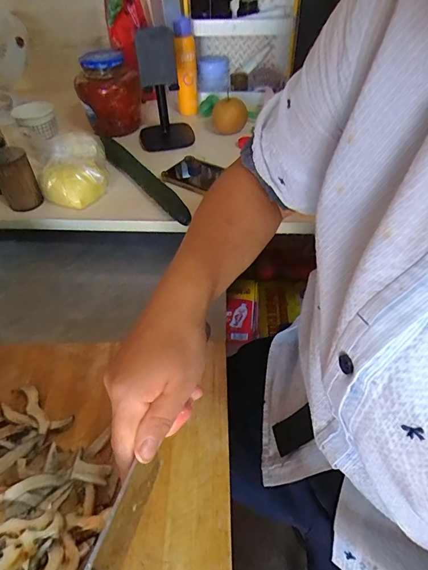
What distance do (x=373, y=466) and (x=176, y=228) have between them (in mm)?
416

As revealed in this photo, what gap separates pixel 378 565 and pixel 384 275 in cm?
25.1

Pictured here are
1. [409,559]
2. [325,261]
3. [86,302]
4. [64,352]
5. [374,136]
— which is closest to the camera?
[374,136]

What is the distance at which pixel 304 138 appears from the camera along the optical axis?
11.10 inches

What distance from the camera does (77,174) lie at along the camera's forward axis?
1.806 ft

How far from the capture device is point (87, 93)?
69.0 centimetres

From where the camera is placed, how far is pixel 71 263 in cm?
57.4

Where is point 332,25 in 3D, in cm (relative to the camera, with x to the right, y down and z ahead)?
(7.8, -17.2, 23.8)

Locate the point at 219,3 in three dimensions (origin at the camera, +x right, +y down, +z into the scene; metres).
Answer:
(0.013, -0.606, 0.773)

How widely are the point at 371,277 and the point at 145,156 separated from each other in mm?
565

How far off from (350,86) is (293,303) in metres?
0.766

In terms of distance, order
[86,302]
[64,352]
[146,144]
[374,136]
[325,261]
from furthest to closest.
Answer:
[146,144] > [86,302] > [64,352] > [325,261] > [374,136]

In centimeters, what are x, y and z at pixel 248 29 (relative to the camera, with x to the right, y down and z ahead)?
(7.2, -53.7, 75.7)

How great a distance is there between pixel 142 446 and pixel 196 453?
12.6 cm

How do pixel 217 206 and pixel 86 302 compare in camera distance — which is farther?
pixel 86 302

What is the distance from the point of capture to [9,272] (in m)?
0.561

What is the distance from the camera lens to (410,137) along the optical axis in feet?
0.659

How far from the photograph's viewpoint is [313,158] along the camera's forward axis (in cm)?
28.4

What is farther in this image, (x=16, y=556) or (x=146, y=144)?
(x=146, y=144)

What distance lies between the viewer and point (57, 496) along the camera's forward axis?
303 millimetres

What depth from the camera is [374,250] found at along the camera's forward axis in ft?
0.635

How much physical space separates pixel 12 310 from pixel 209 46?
2.553ft
